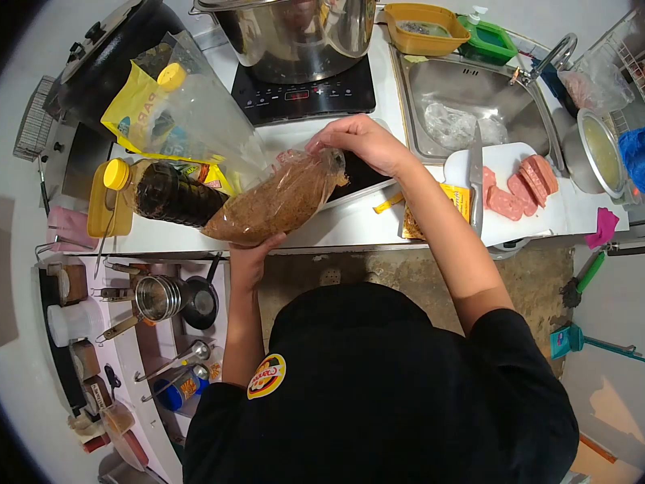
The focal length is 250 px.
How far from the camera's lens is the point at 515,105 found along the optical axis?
0.48 metres

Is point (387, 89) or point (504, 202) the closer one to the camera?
point (504, 202)

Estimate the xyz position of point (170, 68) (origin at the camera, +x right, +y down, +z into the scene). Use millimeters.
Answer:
(-179, -195, 191)

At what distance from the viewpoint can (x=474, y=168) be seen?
0.39 metres

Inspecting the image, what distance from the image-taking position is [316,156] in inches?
12.30

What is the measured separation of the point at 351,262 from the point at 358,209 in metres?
0.89

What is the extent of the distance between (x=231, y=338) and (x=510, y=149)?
0.66 metres

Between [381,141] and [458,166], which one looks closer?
[381,141]

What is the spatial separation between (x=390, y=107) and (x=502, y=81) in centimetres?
41.8

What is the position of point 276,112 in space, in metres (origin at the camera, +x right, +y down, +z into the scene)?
(-0.125, -0.337, 0.577)

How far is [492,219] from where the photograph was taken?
1.297 feet

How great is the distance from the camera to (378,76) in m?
0.45

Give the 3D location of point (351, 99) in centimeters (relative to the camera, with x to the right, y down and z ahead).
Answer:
(5.9, -31.0, 47.5)

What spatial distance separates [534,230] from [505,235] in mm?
87

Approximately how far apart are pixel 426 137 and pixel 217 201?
421mm

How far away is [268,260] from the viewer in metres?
1.27

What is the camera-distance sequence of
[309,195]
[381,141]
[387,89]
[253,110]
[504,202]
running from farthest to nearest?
[253,110]
[387,89]
[504,202]
[309,195]
[381,141]

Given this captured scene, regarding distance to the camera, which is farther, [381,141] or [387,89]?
[387,89]

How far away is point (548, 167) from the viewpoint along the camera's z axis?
33.7cm

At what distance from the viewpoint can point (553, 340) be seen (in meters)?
1.03

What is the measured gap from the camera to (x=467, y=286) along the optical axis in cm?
27.7

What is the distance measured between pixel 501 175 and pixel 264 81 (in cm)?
51.5

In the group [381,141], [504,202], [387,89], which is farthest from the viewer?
[387,89]
